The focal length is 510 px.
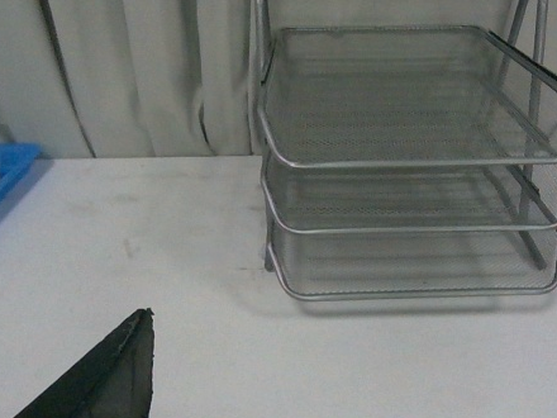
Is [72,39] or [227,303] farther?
[72,39]

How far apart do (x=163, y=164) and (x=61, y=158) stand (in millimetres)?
170

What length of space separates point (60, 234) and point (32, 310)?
0.132 metres

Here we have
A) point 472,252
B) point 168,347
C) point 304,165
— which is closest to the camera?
point 304,165

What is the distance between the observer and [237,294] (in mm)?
509

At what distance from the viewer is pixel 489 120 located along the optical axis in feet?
2.073

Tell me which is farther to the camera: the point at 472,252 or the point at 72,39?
the point at 72,39

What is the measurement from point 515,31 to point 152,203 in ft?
1.733

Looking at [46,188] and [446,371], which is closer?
[446,371]

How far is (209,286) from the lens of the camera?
1.710 feet

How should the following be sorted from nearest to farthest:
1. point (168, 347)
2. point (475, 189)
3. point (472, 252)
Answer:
point (168, 347) → point (472, 252) → point (475, 189)

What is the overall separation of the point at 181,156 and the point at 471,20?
462 millimetres

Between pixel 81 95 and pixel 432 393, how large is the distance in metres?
0.598

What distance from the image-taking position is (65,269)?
1.837 ft

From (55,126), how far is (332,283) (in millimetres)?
494

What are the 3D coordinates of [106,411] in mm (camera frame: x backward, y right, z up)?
(-81, -27, -32)

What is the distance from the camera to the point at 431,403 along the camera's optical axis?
0.390 m

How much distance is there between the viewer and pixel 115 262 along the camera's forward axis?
0.564m

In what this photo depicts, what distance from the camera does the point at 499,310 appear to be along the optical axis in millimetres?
469

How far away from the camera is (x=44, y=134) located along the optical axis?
766 mm

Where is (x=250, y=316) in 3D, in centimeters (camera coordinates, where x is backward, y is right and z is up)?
(-48.2, -2.7, -10.1)

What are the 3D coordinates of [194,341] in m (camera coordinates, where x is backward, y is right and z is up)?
(-0.460, -0.076, -0.119)

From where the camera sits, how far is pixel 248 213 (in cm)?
63.1
